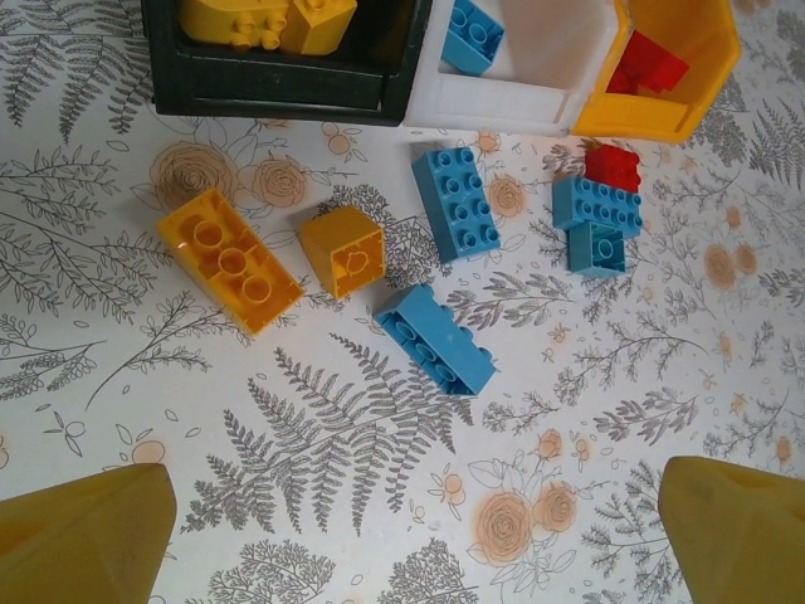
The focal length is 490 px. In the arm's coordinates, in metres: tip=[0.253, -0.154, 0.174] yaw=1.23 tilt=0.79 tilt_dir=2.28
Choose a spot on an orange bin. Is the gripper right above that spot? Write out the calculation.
Orange bin: at (697, 30)
Where the gripper would land: (265, 439)
Gap right in the picture: about 0.275 m
Gap up in the picture: about 0.272 m
Picture right, in the arm's axes = (cos(yaw), sin(yaw)) = (cos(1.23), sin(1.23)) = (0.334, 0.942)
Picture up, in the arm's axes = (-sin(yaw), cos(yaw)) = (-0.942, 0.334)
Move = gap right * picture right + gap up * picture up = 0.275 * (0.334, 0.942) + 0.272 * (-0.942, 0.334) = (-0.164, 0.350) m
Target = tip + move = (0.253, -0.154) + (-0.164, 0.350) = (0.089, 0.196) m
Length of the move = sqrt((-0.164)^2 + 0.350^2) = 0.387 m
Lined up (within 0.02 m)? 0.387 >= 0.02, so no
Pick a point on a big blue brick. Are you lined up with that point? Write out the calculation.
Big blue brick: at (582, 200)
Where the gripper would land: (265, 439)
Gap right in the picture: about 0.192 m
Gap up in the picture: about 0.146 m
Picture right, in the arm's axes = (cos(yaw), sin(yaw)) = (cos(1.23), sin(1.23)) = (0.334, 0.942)
Picture up, in the arm's axes = (-sin(yaw), cos(yaw)) = (-0.942, 0.334)
Move = gap right * picture right + gap up * picture up = 0.192 * (0.334, 0.942) + 0.146 * (-0.942, 0.334) = (-0.073, 0.230) m
Target = tip + move = (0.253, -0.154) + (-0.073, 0.230) = (0.180, 0.076) m
Length of the move = sqrt((-0.073)^2 + 0.230^2) = 0.241 m
Lined up (within 0.02 m)? 0.241 >= 0.02, so no
